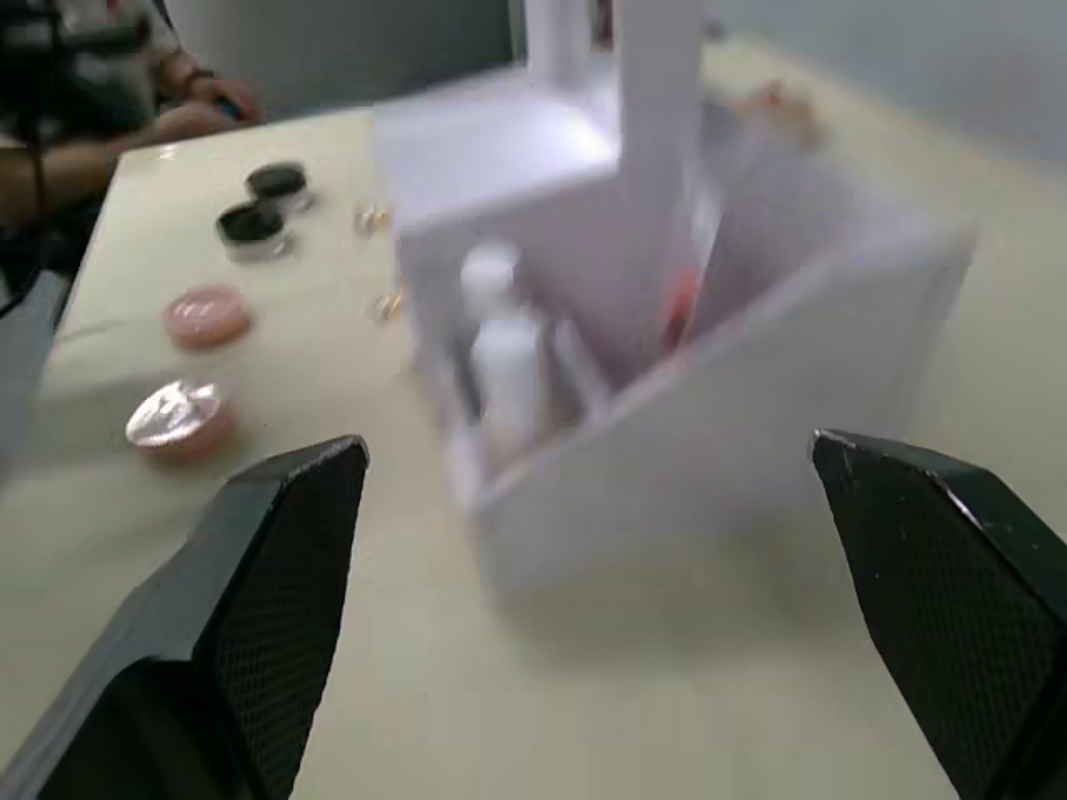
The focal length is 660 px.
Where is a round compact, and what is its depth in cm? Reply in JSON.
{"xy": [205, 317], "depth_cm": 44.7}
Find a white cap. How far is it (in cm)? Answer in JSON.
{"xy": [490, 267], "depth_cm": 25.9}
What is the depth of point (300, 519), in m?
0.074
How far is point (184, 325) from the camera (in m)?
0.442
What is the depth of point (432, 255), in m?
0.290
